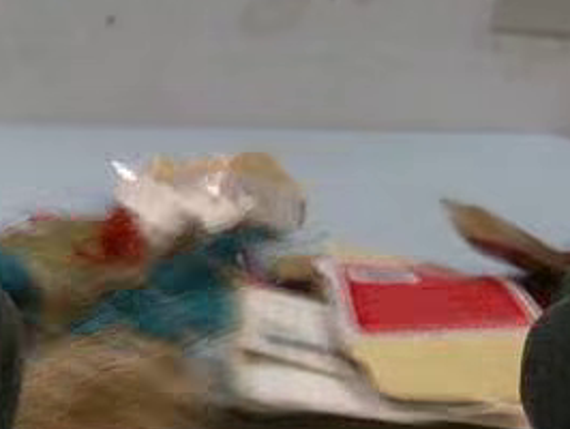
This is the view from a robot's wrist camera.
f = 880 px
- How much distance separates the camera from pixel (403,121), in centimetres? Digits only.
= 103.1
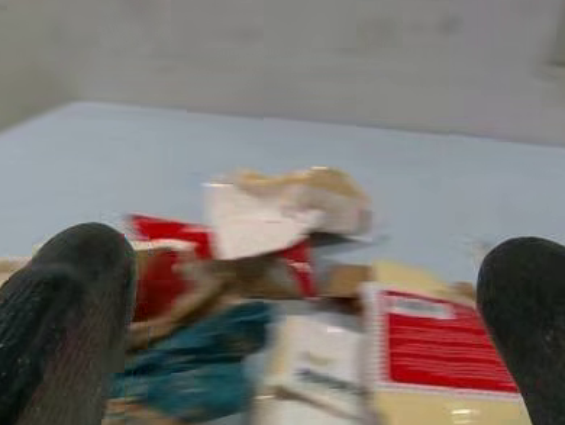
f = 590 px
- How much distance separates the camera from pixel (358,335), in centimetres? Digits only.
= 30.5
